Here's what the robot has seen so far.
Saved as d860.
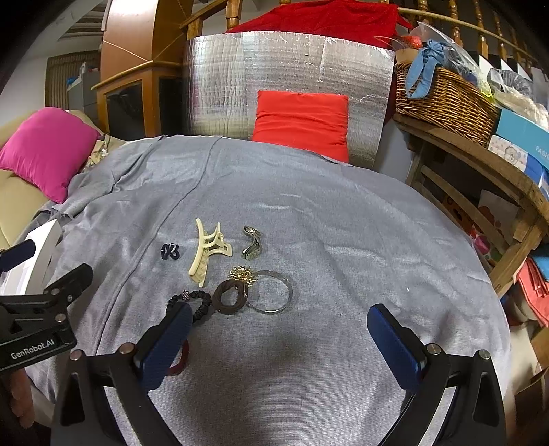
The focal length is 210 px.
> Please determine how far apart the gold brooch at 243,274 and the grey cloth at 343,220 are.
9.2 inches
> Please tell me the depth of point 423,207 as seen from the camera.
19.7 inches
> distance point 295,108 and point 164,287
33.0 inches
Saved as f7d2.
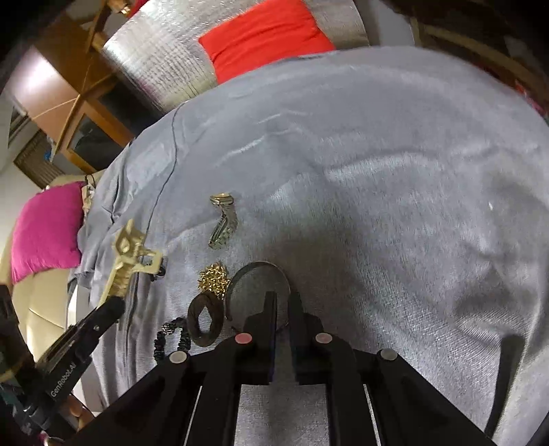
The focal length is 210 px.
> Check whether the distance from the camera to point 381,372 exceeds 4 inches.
No
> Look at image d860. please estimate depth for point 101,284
9.3 inches
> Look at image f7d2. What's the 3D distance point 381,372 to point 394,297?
2.7 inches
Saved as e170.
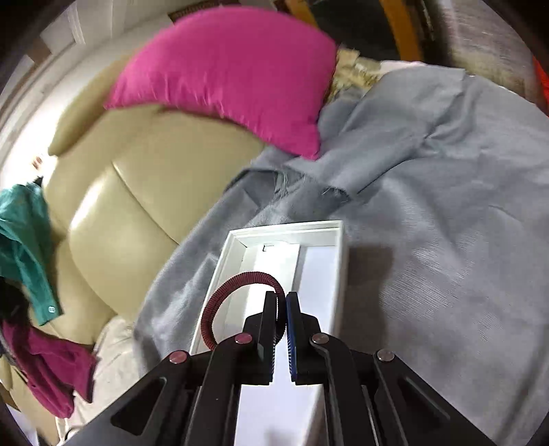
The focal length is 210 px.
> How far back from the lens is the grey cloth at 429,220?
7.1 inches
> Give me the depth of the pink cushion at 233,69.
8.5 inches
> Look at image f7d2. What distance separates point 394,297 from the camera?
4.5 inches
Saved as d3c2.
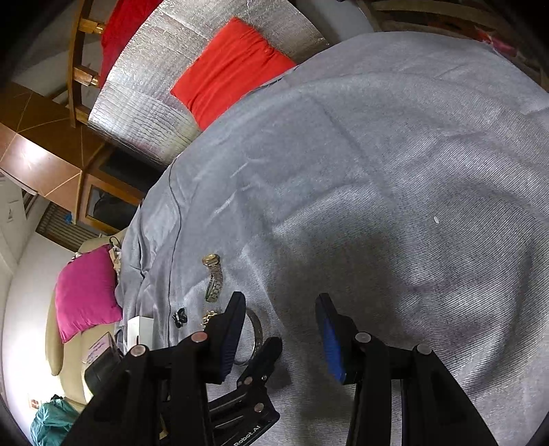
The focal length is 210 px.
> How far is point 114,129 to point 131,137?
4.3 inches
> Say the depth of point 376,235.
5.9 inches
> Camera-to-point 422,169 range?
5.4 inches
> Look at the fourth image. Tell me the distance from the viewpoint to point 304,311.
6.5 inches
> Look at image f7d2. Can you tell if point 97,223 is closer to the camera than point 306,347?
No
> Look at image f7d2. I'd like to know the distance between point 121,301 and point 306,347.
6.5 inches
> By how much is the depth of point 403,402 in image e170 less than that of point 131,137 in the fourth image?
28.0 inches
